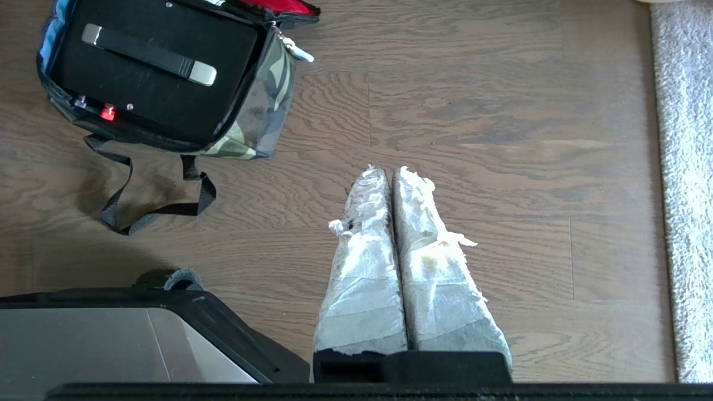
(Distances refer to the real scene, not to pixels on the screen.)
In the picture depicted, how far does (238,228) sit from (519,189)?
0.467 meters

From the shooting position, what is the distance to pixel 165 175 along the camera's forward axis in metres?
0.625

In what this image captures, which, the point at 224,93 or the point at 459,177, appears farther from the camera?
the point at 459,177

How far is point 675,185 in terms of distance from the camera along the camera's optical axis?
559 millimetres

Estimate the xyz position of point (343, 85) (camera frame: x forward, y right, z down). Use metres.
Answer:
(0.606, -0.022, -0.197)

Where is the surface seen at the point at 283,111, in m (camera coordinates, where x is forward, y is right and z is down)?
(0.593, -0.122, -0.150)

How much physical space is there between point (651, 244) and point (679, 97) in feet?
0.770

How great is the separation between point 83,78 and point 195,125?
0.177m

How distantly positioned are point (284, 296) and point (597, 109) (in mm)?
592

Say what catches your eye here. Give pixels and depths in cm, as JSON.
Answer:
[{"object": "bag", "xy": [262, 112], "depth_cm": 52.8}]

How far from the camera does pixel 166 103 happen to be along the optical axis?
0.476m

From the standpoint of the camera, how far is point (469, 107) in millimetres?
588

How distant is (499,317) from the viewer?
575 millimetres

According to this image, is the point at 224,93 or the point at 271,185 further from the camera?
the point at 271,185

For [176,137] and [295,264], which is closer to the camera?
[176,137]

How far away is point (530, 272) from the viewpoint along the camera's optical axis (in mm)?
571

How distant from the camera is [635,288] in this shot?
22.22 inches

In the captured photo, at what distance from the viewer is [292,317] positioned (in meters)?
0.599
